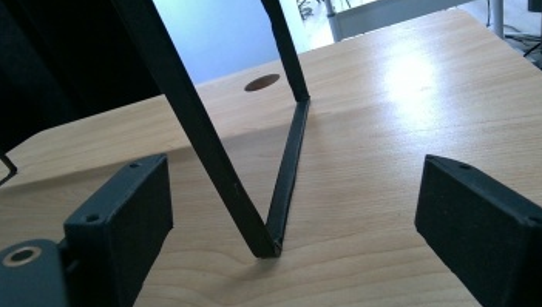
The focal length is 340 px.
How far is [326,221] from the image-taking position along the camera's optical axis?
188 mm

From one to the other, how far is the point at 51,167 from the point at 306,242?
0.428m

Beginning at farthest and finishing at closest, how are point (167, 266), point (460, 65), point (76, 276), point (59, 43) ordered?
1. point (59, 43)
2. point (460, 65)
3. point (167, 266)
4. point (76, 276)

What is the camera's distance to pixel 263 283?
16.8 cm

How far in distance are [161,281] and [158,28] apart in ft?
0.469

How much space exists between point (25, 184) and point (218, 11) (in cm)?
149.1

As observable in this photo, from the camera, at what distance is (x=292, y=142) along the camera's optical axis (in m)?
0.272

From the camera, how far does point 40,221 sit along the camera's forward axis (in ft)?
1.050

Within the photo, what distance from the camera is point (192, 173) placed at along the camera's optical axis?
29.2 cm

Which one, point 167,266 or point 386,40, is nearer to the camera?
point 167,266

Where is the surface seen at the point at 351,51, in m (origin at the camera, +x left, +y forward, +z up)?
(-0.099, 0.418, 0.127)

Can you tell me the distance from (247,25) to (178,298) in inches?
67.67

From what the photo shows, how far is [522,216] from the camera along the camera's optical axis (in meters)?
0.063

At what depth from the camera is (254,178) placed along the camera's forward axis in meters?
0.253

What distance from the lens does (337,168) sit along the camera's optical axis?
22.5cm

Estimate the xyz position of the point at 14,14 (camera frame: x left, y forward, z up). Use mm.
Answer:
(1049, 1343, 569)

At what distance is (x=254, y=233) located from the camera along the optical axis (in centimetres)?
16.8

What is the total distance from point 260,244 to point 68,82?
163.6 centimetres

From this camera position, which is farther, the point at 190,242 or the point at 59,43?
the point at 59,43

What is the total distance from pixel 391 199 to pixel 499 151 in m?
0.066

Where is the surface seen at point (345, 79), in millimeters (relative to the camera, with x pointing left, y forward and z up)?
(-77, 351, 77)

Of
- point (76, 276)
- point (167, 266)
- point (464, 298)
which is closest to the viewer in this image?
point (76, 276)

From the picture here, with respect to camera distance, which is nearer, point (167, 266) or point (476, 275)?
point (476, 275)
